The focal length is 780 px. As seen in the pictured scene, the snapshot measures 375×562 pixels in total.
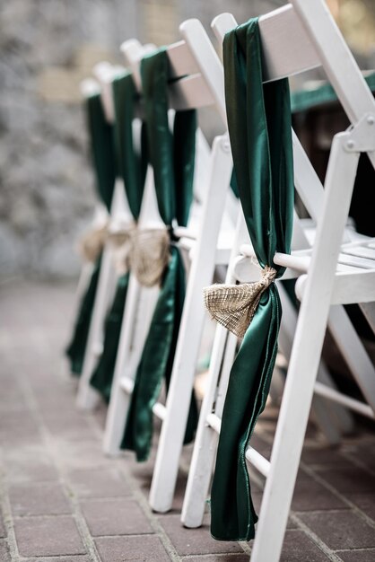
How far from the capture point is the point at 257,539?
1.58m

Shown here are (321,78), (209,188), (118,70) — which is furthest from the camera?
(321,78)

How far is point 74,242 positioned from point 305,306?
5.43 meters

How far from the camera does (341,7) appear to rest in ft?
15.5

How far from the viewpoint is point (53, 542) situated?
1.86 metres

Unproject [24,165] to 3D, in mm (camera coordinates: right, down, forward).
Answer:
(-1385, -980, 6645)

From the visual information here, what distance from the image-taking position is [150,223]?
8.49 ft

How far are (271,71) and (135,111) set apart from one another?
1085 mm

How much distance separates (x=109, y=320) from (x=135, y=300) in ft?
0.87

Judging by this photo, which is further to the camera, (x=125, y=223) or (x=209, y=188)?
(x=125, y=223)

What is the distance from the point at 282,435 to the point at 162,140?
3.45 ft

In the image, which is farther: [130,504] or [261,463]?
[130,504]

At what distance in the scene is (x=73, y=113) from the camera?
266 inches

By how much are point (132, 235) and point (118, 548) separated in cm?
107

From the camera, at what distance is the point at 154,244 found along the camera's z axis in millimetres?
2387

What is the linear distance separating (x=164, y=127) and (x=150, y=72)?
6.4 inches

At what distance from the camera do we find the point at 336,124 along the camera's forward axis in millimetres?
2865

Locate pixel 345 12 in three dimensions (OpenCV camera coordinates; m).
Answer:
(0.97, -1.64, 4.77)

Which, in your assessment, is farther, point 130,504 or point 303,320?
point 130,504

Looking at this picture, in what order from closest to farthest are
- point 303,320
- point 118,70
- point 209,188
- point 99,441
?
point 303,320 < point 209,188 < point 99,441 < point 118,70

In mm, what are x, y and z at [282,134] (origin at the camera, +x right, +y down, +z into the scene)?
(208, -322, 1714)

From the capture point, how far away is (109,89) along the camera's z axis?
9.58ft

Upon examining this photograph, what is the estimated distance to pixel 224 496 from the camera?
172cm
